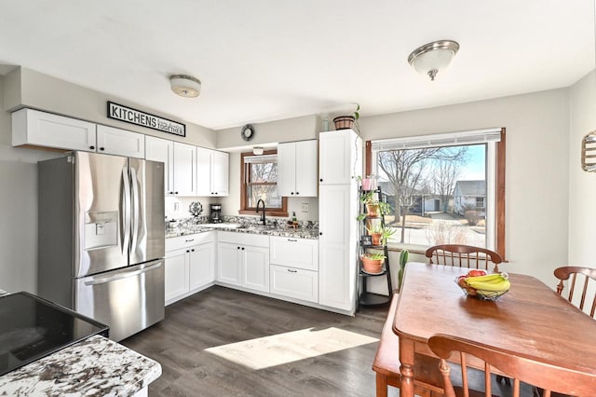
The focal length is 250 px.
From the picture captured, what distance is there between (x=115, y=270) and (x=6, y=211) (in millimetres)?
1086

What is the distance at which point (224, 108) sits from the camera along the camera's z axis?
3092mm

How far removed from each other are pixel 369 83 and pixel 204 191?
2.76 m

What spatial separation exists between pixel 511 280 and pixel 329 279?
5.57 ft

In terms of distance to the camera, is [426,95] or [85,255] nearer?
[85,255]

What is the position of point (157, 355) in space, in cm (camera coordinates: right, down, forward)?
(-119, 134, 216)

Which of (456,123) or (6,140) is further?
(456,123)

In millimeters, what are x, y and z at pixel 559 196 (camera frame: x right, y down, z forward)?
(2602, -23, 2527)

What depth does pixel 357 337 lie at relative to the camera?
245cm

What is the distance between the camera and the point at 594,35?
1.68 metres

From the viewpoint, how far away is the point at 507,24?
61.8 inches

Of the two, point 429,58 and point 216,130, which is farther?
point 216,130

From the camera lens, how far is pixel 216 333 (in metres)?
2.51

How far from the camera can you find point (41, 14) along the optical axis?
1.51m

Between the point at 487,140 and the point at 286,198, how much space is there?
258 cm

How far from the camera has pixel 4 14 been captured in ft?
4.93

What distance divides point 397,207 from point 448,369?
259 cm

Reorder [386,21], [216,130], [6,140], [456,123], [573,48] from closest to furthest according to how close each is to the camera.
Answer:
1. [386,21]
2. [573,48]
3. [6,140]
4. [456,123]
5. [216,130]

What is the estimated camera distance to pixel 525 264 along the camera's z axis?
2658mm

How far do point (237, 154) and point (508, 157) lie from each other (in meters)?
3.71

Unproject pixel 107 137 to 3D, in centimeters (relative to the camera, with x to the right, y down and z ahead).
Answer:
(-202, -65, 269)

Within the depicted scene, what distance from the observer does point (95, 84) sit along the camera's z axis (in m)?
2.43

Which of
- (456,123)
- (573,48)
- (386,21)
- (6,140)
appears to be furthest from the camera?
(456,123)
